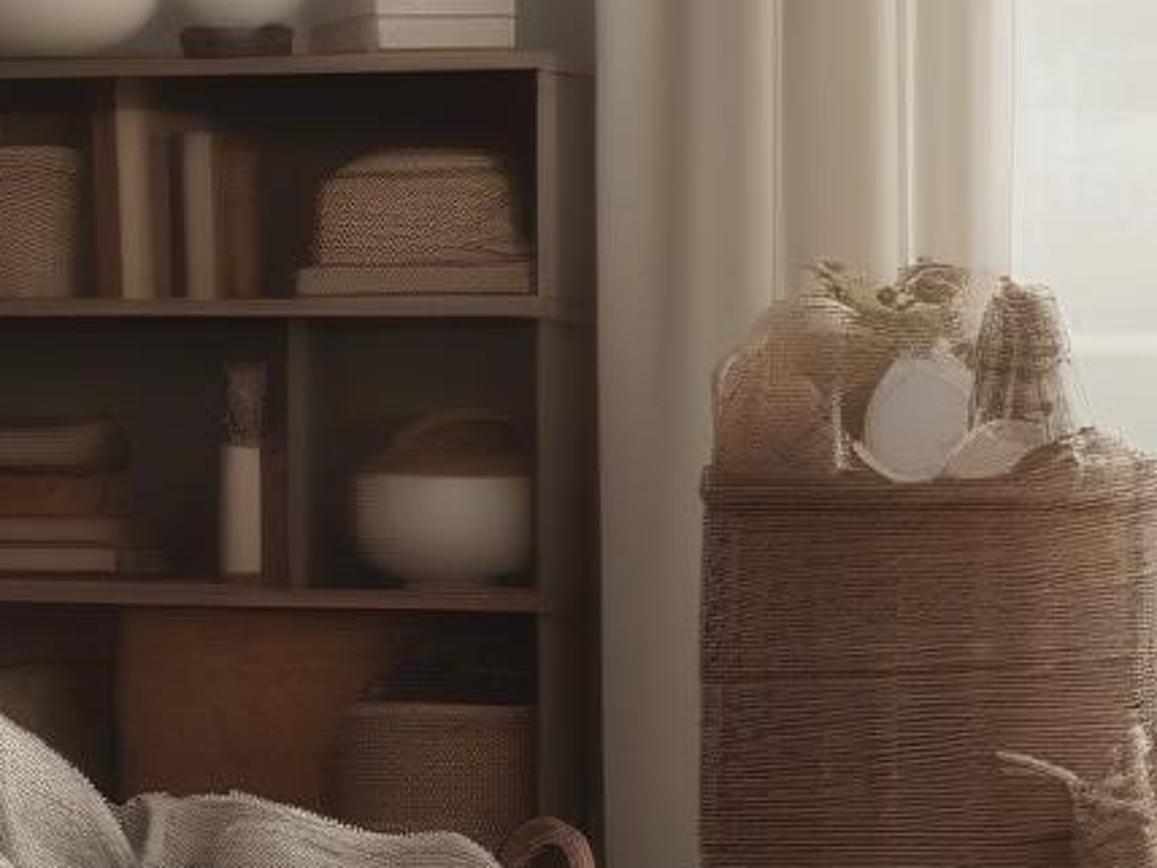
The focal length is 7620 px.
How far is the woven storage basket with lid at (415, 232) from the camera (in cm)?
724.0
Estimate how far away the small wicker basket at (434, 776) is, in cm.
717.0
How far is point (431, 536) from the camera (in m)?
7.25
